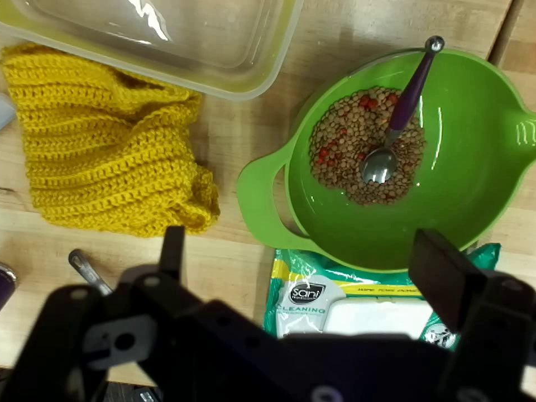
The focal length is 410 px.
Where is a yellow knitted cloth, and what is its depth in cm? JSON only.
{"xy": [119, 182], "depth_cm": 34.1}
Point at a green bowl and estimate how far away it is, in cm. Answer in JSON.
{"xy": [486, 134], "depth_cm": 34.5}
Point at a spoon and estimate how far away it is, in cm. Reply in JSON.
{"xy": [379, 161], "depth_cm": 38.5}
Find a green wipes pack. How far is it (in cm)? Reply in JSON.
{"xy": [330, 297], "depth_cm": 42.6}
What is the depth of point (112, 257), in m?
0.46
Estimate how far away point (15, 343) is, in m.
0.51
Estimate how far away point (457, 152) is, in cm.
37.2
